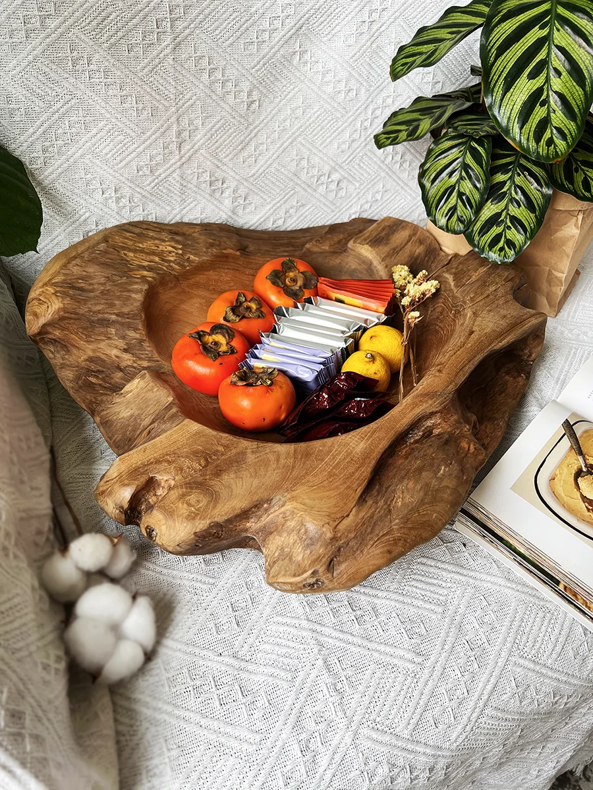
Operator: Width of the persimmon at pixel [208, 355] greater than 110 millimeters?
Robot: No
